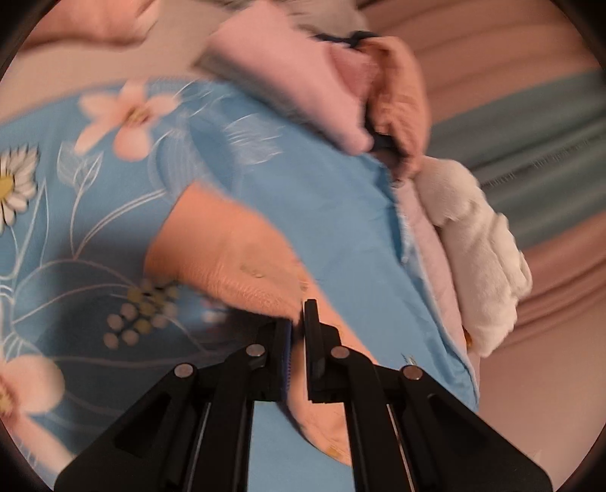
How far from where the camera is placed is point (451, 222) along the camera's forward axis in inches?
16.28

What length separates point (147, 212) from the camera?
0.124 meters

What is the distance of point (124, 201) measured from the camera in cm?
11.3

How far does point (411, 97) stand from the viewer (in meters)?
0.302

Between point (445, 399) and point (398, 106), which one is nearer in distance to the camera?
point (445, 399)

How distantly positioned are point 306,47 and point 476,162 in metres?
1.064

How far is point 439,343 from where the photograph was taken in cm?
39.4

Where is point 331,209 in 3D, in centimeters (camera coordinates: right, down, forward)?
(3.4, -4.6, 27.8)

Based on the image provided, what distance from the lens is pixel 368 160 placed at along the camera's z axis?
381mm

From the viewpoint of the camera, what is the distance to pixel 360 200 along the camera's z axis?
32.9 centimetres

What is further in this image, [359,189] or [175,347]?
[359,189]

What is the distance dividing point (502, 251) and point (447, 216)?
0.153 m

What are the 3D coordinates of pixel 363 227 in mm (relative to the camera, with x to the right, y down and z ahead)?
(83, -28, 317)

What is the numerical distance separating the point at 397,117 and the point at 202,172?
12.94 inches

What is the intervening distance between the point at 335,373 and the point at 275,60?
0.283 metres

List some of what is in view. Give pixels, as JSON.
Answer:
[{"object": "floral blue sheet", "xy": [95, 235]}]

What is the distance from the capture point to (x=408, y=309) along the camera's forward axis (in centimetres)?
35.8

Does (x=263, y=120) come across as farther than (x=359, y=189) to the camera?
No
